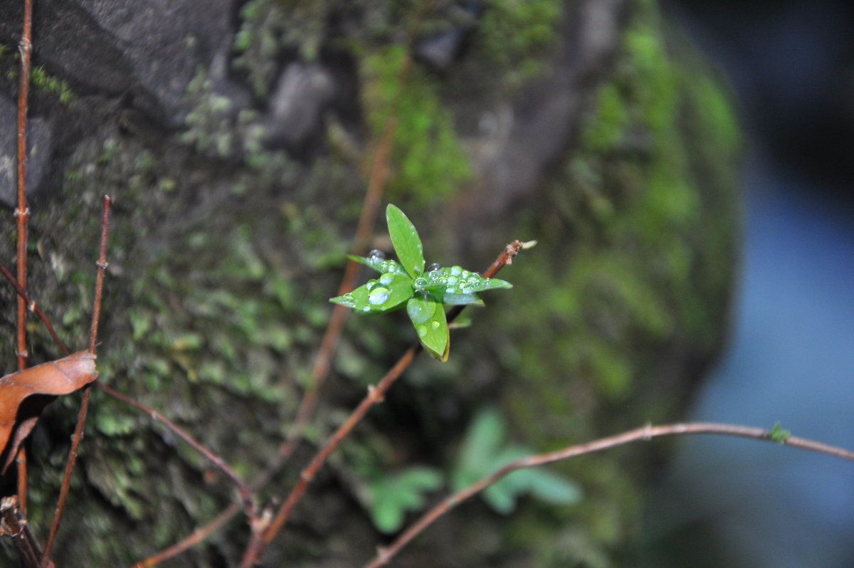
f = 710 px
**Question:** Not the length, the width: how wide is the green leaf @ (378, 295), in inches?
**Answer:** 0.3

**Question:** How far would I have to move to get from the green leaf @ (378, 295) to the tiny green sprout @ (417, 285) in a straight line, in inches?
**Answer:** 0.3

**Question:** how long is the green leaf @ (378, 295) actually, not in the image
Answer in inches.
**Answer:** 0.7

**Question:** Depth to the green leaf @ (378, 295), please. Answer in inches.
**Answer:** 5.9

